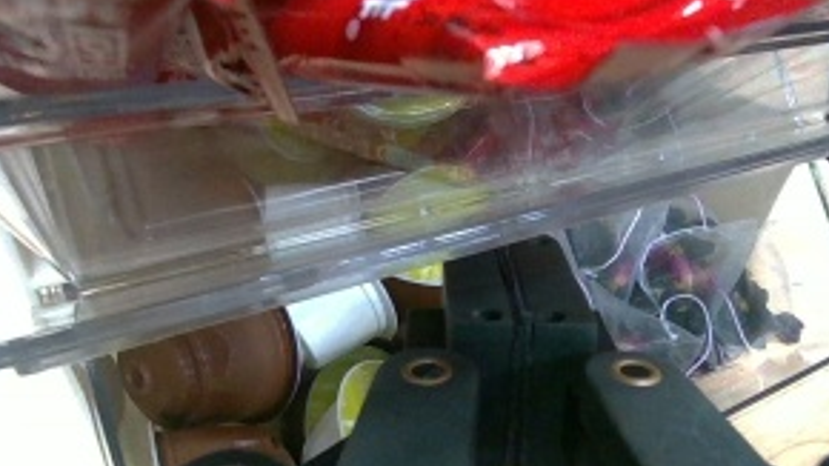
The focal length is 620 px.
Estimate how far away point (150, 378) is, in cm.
16.1
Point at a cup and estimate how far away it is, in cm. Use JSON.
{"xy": [347, 318], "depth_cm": 18.7}
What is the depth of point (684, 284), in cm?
24.7
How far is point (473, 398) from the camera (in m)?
0.07
